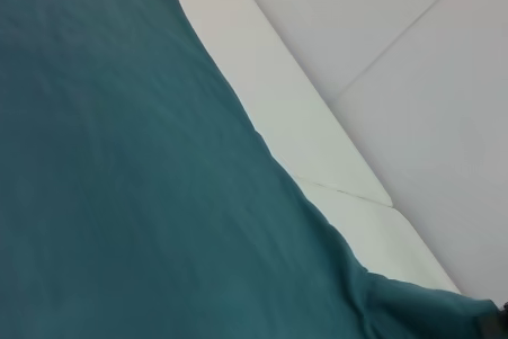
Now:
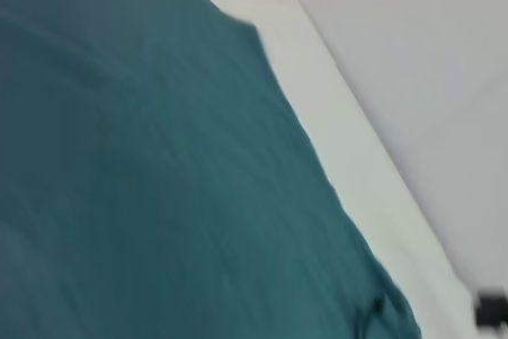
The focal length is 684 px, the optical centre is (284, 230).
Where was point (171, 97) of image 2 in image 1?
[70, 55]
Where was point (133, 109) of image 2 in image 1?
[24, 71]
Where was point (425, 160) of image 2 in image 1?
[357, 99]
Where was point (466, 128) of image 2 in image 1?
[395, 62]
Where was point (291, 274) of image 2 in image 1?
[217, 229]
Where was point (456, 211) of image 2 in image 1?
[393, 147]
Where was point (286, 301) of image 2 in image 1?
[213, 257]
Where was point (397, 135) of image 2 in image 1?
[327, 76]
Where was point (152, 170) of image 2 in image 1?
[51, 135]
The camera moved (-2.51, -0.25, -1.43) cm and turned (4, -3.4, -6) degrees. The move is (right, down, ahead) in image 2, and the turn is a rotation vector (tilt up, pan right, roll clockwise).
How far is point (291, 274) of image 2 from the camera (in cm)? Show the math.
Match in image 1: (217, 229)
Lens distortion: small
Without the rotation = (217, 229) rotated by (-4, 3.4, 6) degrees = (256, 272)
Parallax in x = 256 - 291 = -35 px
Pixels from centre = 256 - 284 = -28 px
Depth = (focal length * move right - pixels from centre * move ahead) / parallax = (684 * (-2.51) - (-28) * (-1.43)) / (-35) = (-1716.84 - 40.04) / (-35) = -1756.88 / (-35) = 50.2 cm
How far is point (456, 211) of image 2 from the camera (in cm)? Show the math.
Match in image 1: (393, 147)
Lens distortion: small
Without the rotation = (393, 147) rotated by (-4, 3.4, 6) degrees = (440, 208)
Parallax in x = 440 - 456 = -16 px
Pixels from centre = 440 - 284 = 156 px
Depth = (focal length * move right - pixels from centre * move ahead) / parallax = (684 * (-2.51) - 156 * (-1.43)) / (-16) = (-1716.84 - (-223.08)) / (-16) = -1493.76 / (-16) = 93.4 cm
